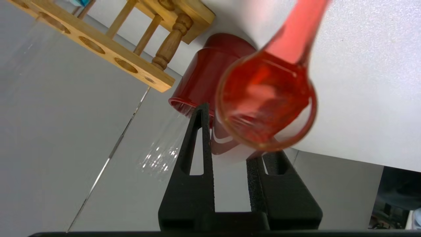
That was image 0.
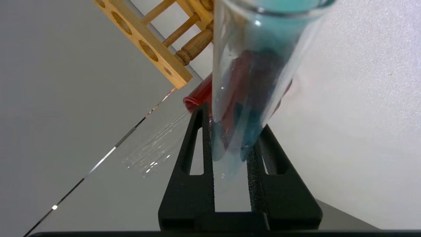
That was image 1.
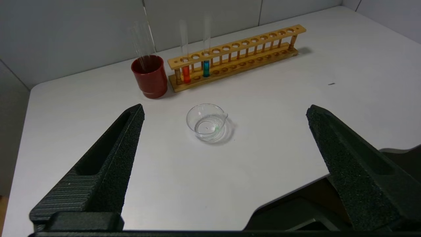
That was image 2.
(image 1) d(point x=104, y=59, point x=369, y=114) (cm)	37
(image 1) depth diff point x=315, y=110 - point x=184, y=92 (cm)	-17
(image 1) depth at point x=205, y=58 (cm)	33
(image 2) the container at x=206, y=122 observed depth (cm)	51
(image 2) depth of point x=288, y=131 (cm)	48
